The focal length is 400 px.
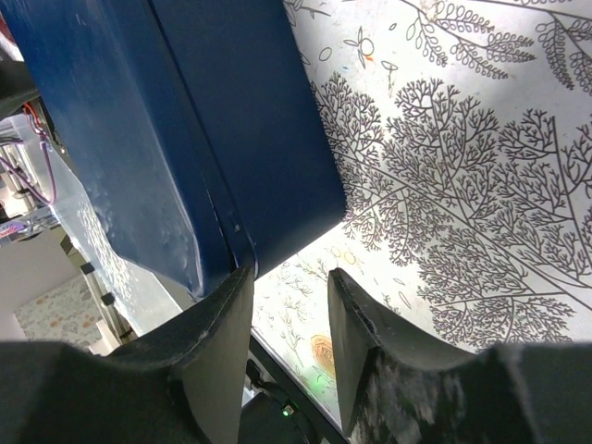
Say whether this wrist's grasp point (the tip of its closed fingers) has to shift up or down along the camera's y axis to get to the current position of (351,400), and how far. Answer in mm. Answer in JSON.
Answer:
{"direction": "down", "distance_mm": 21}

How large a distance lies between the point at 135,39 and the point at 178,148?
0.036 meters

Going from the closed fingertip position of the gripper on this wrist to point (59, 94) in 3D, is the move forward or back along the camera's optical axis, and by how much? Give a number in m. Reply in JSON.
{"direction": "forward", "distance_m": 0.059}

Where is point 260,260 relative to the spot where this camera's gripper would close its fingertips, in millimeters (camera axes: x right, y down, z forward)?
(-11, -6, 2)

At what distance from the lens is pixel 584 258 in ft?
0.378

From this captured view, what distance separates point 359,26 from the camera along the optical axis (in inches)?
5.35

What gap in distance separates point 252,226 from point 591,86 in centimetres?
10.7

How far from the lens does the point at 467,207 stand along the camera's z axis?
0.136 m

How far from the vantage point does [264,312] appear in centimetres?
30.3

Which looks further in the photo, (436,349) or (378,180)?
(378,180)

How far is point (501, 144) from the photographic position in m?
0.119

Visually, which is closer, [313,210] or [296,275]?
[313,210]

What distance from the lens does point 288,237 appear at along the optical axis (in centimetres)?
15.7

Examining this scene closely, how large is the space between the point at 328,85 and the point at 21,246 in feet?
9.407

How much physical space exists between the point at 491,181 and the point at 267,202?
0.250 ft

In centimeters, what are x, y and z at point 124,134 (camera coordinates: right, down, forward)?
(-6.7, -3.4, 15.4)

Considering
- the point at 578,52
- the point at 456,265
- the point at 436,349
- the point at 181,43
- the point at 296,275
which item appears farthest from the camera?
the point at 296,275

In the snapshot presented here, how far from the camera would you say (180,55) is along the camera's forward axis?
129 mm

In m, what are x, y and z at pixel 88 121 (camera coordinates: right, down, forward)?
(-0.097, -0.047, 0.185)

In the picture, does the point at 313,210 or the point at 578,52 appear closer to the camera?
the point at 578,52

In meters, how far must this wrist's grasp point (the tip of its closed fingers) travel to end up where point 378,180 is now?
0.052

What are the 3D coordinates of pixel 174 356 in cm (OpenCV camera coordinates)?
(-2.1, 2.3, 6.8)

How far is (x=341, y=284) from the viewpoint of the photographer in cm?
12.0

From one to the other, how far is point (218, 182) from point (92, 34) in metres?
0.069

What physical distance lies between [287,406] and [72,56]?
0.269 metres

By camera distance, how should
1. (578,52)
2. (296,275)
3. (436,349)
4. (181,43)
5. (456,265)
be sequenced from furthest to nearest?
1. (296,275)
2. (456,265)
3. (181,43)
4. (578,52)
5. (436,349)

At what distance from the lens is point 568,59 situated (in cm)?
9.8
